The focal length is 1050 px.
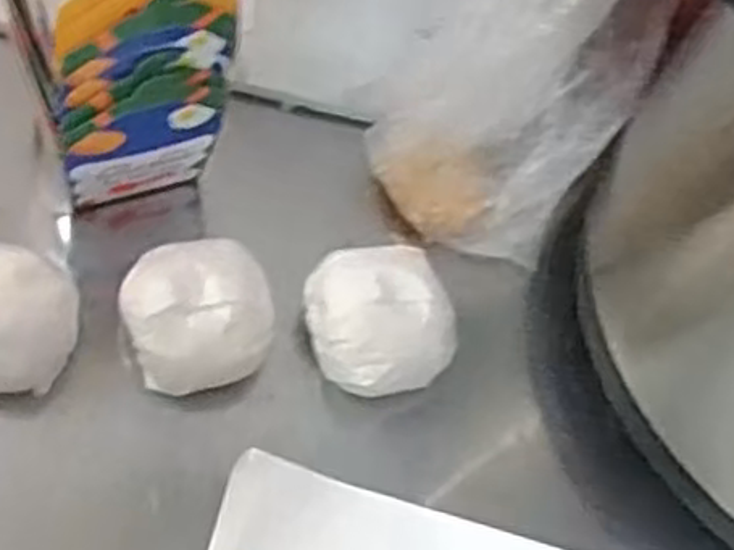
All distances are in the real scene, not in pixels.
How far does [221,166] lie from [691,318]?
1.025 feet

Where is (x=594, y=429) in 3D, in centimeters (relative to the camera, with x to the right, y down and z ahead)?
(13.1, 9.0, 65.7)

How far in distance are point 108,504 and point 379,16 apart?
336mm

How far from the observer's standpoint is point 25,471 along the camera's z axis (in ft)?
1.86

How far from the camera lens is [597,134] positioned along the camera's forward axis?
25.78 inches

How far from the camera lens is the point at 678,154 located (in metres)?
0.57

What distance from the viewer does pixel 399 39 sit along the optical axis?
661 mm

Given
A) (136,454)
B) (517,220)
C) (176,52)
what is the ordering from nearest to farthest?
(176,52) < (136,454) < (517,220)

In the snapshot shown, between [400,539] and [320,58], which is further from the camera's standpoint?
[320,58]

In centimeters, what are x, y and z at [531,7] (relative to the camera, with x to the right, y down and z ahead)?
(9.0, -15.0, 60.4)

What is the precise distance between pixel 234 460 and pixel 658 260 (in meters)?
0.26

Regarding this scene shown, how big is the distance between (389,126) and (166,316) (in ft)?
0.66

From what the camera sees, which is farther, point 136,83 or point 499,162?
point 499,162

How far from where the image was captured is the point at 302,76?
2.267ft

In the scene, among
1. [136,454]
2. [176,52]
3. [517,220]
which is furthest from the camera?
[517,220]

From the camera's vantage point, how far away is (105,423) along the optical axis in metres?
0.59

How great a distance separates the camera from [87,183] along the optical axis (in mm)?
610

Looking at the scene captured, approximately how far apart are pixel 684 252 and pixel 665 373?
0.08 meters

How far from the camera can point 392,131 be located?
67.6 cm

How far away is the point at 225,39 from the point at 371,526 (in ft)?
0.89

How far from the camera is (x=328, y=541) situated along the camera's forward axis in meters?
0.57

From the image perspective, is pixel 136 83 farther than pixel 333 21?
No

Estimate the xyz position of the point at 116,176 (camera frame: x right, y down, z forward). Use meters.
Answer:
(-0.151, -0.059, 0.619)
